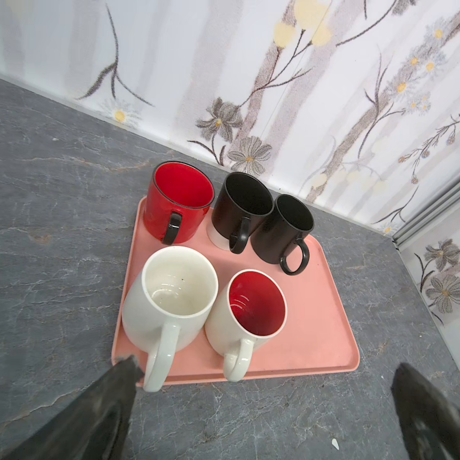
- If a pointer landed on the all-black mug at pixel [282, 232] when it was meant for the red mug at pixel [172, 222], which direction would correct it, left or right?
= left
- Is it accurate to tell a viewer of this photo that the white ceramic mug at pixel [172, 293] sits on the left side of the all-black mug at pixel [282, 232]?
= yes
